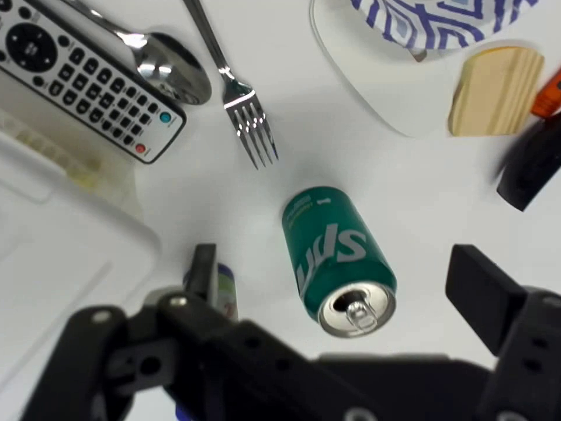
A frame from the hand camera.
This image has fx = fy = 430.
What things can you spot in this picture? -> I can see a soda can, a fork, a spoon, a remote control, part of a blue-and-white patterned item, a pale tan object, a white plastic-looking object and a black gripper.
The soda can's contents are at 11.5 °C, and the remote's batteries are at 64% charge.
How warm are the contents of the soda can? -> 11.5 °C
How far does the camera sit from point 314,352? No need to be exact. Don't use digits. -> Four hundred ninety-one millimetres
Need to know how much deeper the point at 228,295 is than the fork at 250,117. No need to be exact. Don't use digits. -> Fifty-five millimetres
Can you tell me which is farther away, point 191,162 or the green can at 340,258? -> Point 191,162
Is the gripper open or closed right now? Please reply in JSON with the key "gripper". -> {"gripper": "open"}
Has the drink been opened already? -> Yes, it's been opened.
